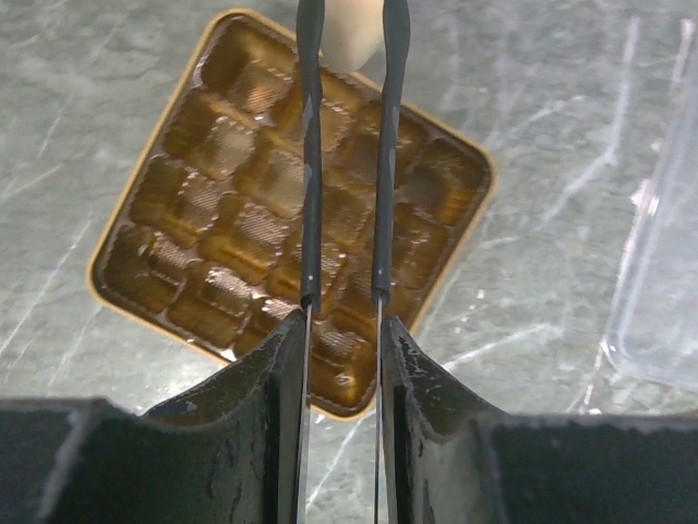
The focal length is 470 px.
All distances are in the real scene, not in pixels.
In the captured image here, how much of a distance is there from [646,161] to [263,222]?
0.272 metres

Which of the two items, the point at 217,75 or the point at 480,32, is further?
the point at 480,32

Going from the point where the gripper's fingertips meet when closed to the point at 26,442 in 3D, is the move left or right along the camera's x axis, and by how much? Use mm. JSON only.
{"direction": "left", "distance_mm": 22}

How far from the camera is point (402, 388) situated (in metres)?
0.086

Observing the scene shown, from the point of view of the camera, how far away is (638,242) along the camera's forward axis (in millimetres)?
334

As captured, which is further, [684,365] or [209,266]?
[684,365]

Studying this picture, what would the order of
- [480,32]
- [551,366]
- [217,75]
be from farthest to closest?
[551,366] → [480,32] → [217,75]

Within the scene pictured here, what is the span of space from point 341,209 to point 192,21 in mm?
158

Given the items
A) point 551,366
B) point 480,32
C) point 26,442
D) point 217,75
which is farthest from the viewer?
point 551,366

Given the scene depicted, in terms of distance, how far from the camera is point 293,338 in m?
0.116

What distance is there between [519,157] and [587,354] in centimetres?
15.3

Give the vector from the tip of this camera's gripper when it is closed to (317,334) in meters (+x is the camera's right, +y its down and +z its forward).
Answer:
(-0.020, 0.030, 0.166)

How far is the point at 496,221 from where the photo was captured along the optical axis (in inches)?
12.92

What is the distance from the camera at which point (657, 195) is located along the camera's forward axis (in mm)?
331

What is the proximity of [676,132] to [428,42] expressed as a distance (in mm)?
191

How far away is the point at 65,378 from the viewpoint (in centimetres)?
32.8

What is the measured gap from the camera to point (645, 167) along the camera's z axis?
32.9 centimetres

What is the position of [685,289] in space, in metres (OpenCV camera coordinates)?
(0.251, 0.021, 0.338)

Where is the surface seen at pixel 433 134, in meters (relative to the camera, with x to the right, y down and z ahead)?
(0.049, -0.073, 0.269)

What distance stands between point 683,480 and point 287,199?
26.6cm

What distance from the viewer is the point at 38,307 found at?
32.3 cm

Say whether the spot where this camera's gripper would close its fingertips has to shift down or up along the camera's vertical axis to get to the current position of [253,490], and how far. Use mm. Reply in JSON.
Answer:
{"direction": "down", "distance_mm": 17}

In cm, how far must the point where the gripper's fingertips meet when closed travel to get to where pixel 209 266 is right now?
14.9

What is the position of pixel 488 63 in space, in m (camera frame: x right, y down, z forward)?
(0.095, -0.135, 0.317)

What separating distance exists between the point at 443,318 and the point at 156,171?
0.208 meters

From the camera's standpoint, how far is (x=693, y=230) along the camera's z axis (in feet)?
1.097

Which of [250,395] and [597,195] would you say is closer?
[250,395]
